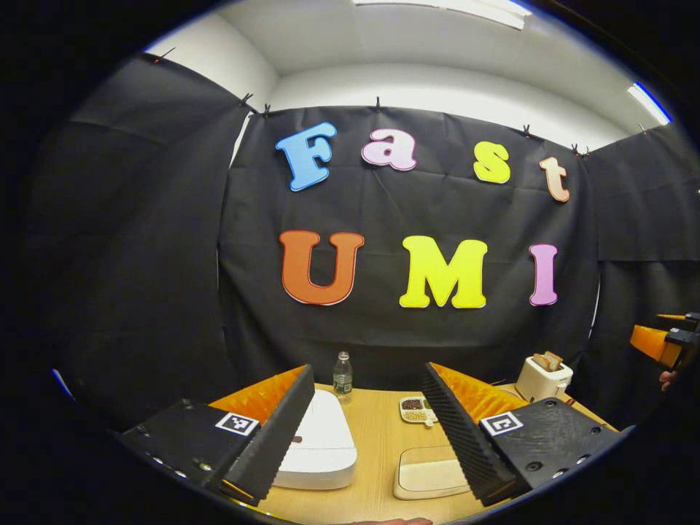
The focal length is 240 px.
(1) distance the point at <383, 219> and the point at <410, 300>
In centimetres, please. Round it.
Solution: 34 centimetres
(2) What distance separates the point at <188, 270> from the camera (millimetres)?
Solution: 687 millimetres
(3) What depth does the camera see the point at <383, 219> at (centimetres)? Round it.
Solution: 81 centimetres
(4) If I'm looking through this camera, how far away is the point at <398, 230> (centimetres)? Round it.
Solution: 80 centimetres
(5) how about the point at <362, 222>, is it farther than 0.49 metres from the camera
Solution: yes
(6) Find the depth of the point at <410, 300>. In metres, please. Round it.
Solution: 0.79 metres
